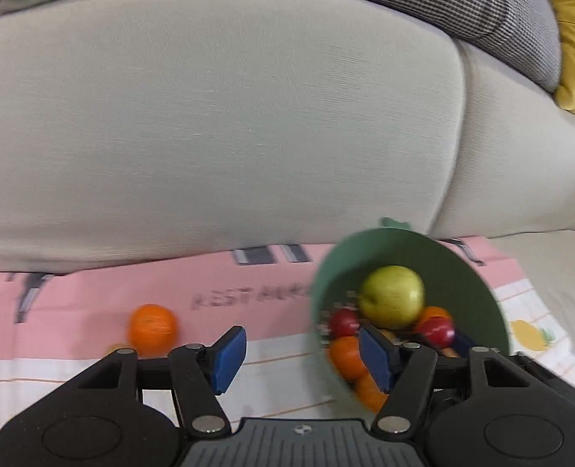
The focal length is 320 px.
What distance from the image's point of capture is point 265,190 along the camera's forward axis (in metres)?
0.33

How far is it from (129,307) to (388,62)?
378 millimetres

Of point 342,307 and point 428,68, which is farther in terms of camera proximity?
point 428,68

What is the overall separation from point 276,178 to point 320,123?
7.4 centimetres

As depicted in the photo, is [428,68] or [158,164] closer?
[158,164]

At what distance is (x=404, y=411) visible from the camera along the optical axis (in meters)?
0.06

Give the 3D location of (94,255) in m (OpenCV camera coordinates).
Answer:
(-0.219, 0.021, 0.308)

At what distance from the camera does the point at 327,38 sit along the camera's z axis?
28.2 centimetres

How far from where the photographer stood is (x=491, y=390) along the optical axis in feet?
0.20

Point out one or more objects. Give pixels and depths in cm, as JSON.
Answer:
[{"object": "apple", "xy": [391, 296], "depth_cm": 27.2}, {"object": "bowl", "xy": [461, 271], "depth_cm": 28.6}, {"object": "loose orange", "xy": [151, 329], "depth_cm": 23.1}]

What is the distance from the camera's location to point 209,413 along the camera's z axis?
62mm

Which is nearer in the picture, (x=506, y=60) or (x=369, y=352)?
(x=369, y=352)

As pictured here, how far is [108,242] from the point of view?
306 mm

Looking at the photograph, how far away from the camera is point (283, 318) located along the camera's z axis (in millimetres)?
298

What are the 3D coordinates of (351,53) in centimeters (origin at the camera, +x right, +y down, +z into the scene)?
(6.5, -19.4, 29.4)

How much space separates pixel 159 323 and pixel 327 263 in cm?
14.8

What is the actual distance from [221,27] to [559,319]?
603 mm

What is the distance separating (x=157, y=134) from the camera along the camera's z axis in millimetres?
272
